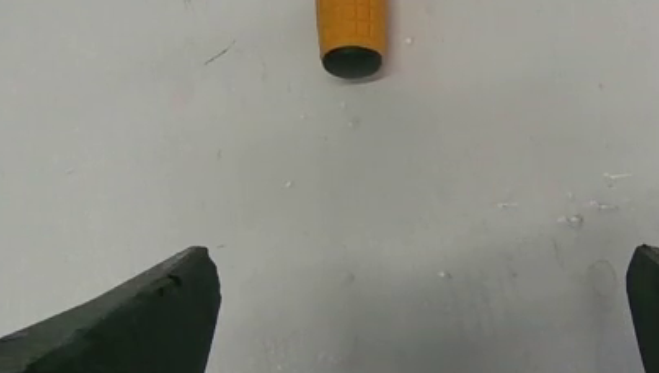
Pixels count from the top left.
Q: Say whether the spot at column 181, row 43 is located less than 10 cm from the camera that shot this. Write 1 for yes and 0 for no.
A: 0
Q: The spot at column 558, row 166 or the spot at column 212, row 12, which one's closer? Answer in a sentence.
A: Of the spot at column 212, row 12 and the spot at column 558, row 166, the shallower in depth is the spot at column 558, row 166.
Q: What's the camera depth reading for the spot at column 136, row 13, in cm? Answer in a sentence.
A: The distance between the lens and the spot at column 136, row 13 is 26.0 cm.
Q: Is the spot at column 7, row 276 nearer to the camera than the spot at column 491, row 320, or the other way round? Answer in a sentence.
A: Of the spot at column 491, row 320 and the spot at column 7, row 276, the lower depth value goes to the spot at column 491, row 320.
